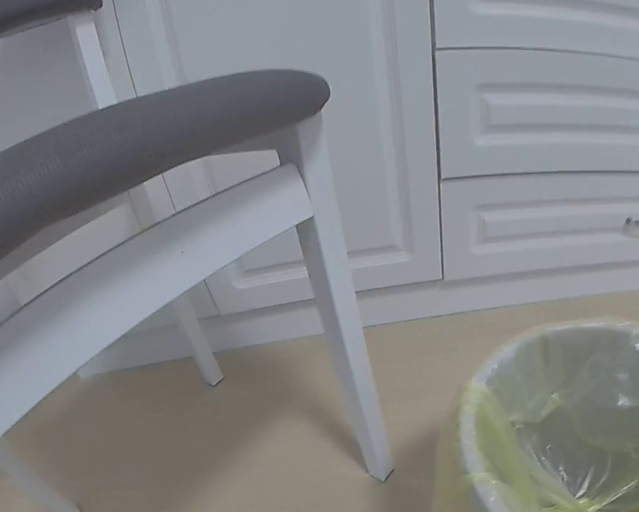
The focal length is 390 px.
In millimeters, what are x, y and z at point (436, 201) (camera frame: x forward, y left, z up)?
(601, -176, 89)

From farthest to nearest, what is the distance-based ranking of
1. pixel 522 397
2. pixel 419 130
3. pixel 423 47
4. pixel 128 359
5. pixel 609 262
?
pixel 128 359
pixel 609 262
pixel 419 130
pixel 423 47
pixel 522 397

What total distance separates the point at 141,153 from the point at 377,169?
17.67 inches

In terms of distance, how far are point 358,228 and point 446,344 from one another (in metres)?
0.25

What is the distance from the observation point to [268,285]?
26.91 inches

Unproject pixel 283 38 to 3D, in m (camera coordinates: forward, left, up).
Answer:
(0.515, 0.057, 0.283)

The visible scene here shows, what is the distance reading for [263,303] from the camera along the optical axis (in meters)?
0.70

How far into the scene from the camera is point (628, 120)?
19.51 inches

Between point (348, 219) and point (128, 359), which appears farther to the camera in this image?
point (128, 359)

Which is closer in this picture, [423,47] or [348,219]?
[423,47]

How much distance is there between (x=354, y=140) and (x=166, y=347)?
1.719ft

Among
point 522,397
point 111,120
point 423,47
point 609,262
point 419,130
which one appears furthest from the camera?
point 609,262

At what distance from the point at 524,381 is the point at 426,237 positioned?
38.8 centimetres

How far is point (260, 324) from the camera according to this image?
29.02 inches

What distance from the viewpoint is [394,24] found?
0.49 m

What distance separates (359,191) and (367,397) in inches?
13.09

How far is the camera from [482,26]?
481 mm

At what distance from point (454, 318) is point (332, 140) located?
378mm

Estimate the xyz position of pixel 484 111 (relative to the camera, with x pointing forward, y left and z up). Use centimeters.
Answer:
(53.0, -22.0, 21.6)

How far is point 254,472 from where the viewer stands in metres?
0.50

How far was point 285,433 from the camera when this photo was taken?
0.55 m

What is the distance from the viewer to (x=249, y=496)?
461 millimetres

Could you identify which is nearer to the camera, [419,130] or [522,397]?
[522,397]
